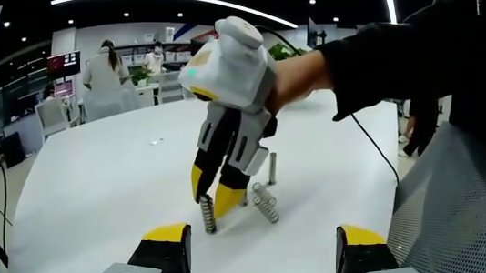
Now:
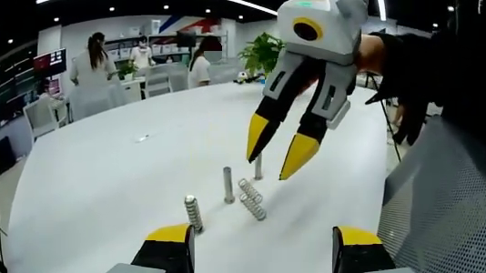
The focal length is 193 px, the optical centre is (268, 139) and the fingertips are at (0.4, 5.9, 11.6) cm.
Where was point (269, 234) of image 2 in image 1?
[282, 236]
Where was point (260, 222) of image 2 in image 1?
[272, 225]
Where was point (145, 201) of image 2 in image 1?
[155, 202]
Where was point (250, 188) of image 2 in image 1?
[264, 192]
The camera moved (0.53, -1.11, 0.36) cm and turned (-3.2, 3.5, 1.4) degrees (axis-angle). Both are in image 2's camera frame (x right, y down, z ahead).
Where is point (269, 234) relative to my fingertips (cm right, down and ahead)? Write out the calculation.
Same point in image 1: (282, 236)
Lens distortion: too large to triangulate
Depth ≈ 22.6 cm
Right of the camera ≈ 0.2 cm
Down from the camera ≈ 12.2 cm
From the fingertips = (right, down, depth) − fingertips = (0.2, 12.2, 22.6) − (0.4, 5.9, 11.6) = (-0.2, 6.3, 11.0) cm
Would the fingertips close on that exact spot? no
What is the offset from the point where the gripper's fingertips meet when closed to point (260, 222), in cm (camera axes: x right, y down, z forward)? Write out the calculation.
Same point in image 1: (272, 225)
Lens distortion: too large to triangulate
Depth ≈ 24.4 cm
Right of the camera ≈ -1.1 cm
Down from the camera ≈ 11.3 cm
From the fingertips = (right, down, depth) − fingertips = (-1.1, 11.3, 24.4) − (0.4, 5.9, 11.6) = (-1.5, 5.4, 12.8) cm
Would the fingertips close on that exact spot? no
